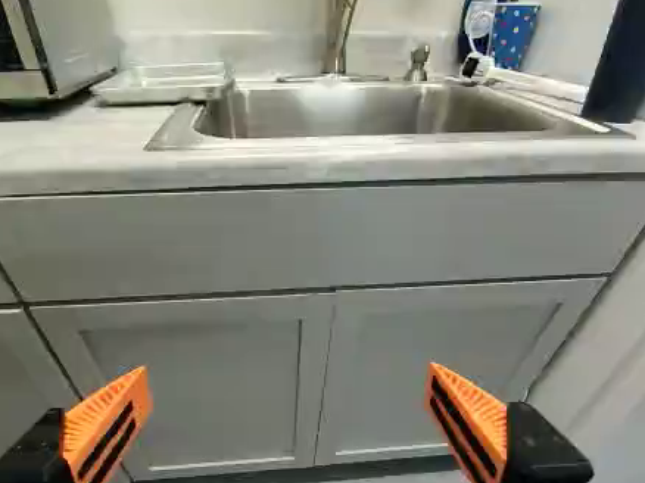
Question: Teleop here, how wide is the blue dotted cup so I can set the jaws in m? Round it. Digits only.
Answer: 0.08

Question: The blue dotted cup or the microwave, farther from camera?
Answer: blue dotted cup

